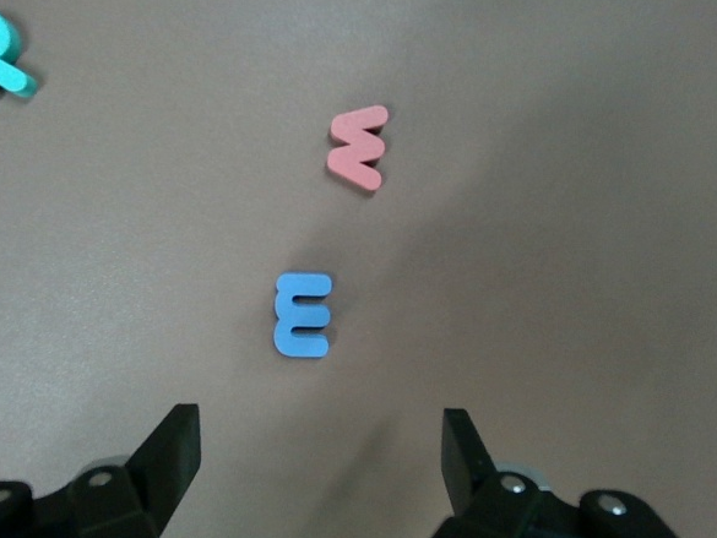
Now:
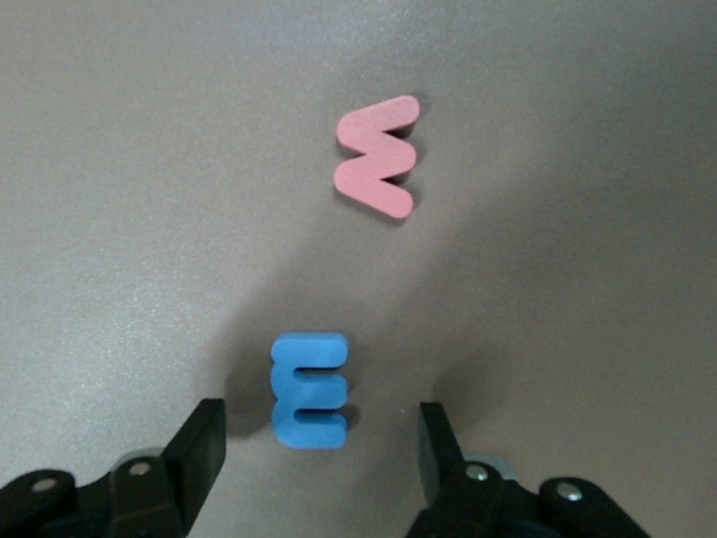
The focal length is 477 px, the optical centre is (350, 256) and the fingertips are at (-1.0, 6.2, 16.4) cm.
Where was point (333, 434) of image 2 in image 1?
[319, 346]
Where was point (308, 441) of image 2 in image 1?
[300, 351]
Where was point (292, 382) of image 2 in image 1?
[290, 307]
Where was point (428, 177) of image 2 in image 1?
[392, 162]
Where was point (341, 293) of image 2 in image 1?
[327, 243]
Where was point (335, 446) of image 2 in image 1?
[320, 355]
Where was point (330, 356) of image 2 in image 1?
[318, 288]
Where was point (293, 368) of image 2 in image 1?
[291, 296]
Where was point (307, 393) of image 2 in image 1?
[301, 315]
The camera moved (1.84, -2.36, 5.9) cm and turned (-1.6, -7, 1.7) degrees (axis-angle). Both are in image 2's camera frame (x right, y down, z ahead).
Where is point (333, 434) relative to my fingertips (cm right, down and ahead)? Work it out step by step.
Match in image 1: (319, 346)
Lens distortion: small
With the camera's turn undone = (319, 346) rotated by (1.6, 7, -1.7) degrees = (380, 332)
Disparity in y = 332 - 434 = -102 px
Pixels from centre = 332 - 256 = 76 px
Depth = (focal length * move down - pixels from centre * move ahead) / disparity = (477 * (-2.36) - 76 * 5.9) / (-102) = (-1125.72 - 448.4) / (-102) = -1574.12 / (-102) = 15.4 cm
Right of the camera = (x - centre x) * depth / focal length = (333 - 350) * 15.4 / 477 = -0.5 cm
Down from the camera = (y - centre y) * depth / focal length = (434 - 256) * 15.4 / 477 = 5.7 cm
Offset = (right, down, depth) - fingertips = (-0.5, 5.7, 15.4) - (-1.0, 6.2, 16.4) = (0.5, -0.5, -1.0) cm
Between the fingers? yes
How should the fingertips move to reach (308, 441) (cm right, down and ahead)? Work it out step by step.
Match in image 1: (300, 351)
Lens distortion: small
With the camera's turn undone = (300, 351) rotated by (1.6, 7, -1.7) degrees = (361, 337)
Disparity in y = 337 - 441 = -104 px
Pixels from centre = 337 - 256 = 81 px
Depth = (focal length * move down - pixels from centre * move ahead) / disparity = (477 * (-2.36) - 81 * 5.9) / (-104) = (-1125.72 - 477.9) / (-104) = -1603.62 / (-104) = 15.4 cm
Right of the camera = (x - centre x) * depth / focal length = (308 - 350) * 15.4 / 477 = -1.4 cm
Down from the camera = (y - centre y) * depth / focal length = (441 - 256) * 15.4 / 477 = 6.0 cm
Offset = (right, down, depth) - fingertips = (-1.4, 6.0, 15.4) - (-1.0, 6.2, 16.4) = (-0.4, -0.2, -1.0) cm
Between the fingers? yes
